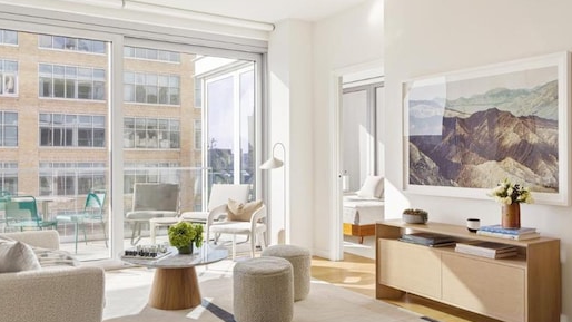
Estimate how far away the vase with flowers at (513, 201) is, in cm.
340.8
